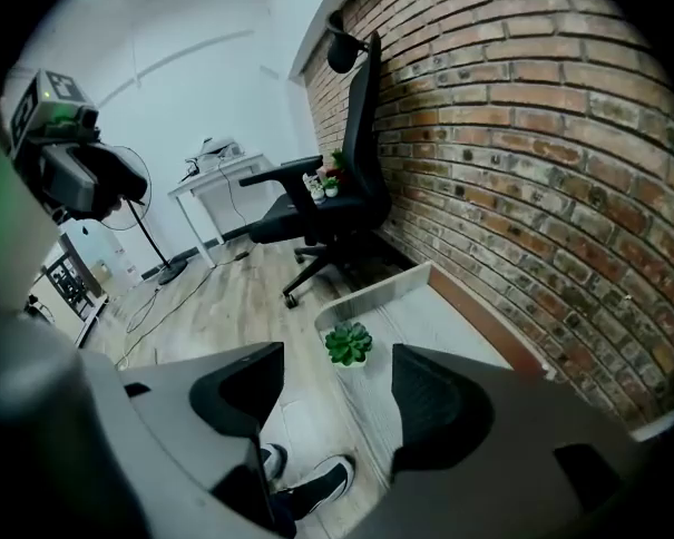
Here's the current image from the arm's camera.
[request] please estimate depth for the succulent at (349, 343)
In cm, please.
[reply] 24.3 centimetres
[request] please estimate depth for the white desk at (224, 174)
In cm, please.
[reply] 101.2 centimetres
[request] please estimate depth for the surface at (279, 205)
In cm, please.
[reply] 77.6 centimetres
[request] please estimate depth for the surface at (377, 312)
In cm, please.
[reply] 35.9 centimetres
[request] please estimate depth for the surface at (333, 297)
In cm, please.
[reply] 87.6 centimetres
